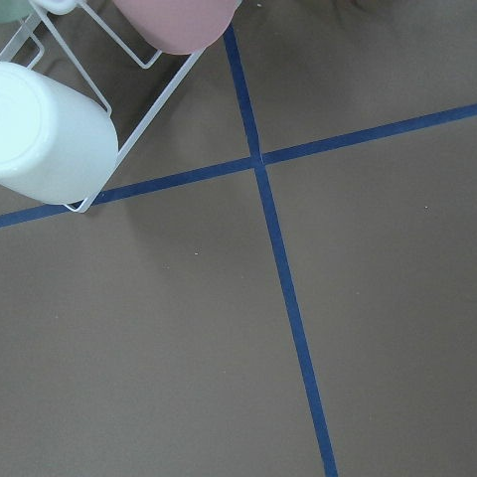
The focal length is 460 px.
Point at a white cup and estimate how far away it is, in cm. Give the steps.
Location: (23, 129)
Opposite edges: (3, 185), (55, 81)
Apparent span = √((55 − 3)² + (185 − 81)²) = 116 px
Actual span ≈ 6.2 cm
Distance from the camera = focal length × actual span ÷ apparent span = 460 × 6.2 ÷ 116 = 24.6 cm
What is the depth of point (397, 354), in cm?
38.1
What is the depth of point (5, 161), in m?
0.229
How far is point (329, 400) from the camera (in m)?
0.382
